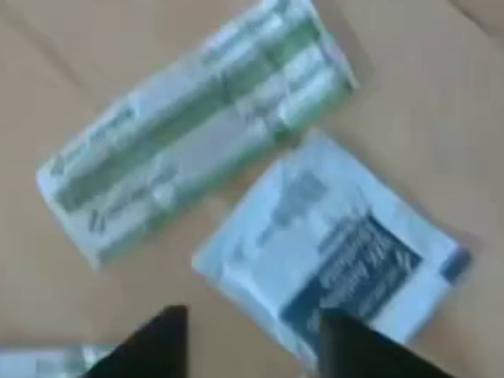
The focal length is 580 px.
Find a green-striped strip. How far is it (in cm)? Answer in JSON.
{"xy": [199, 105], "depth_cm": 16.1}
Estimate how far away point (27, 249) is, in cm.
16.0
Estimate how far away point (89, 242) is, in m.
0.16
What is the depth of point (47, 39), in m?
0.17
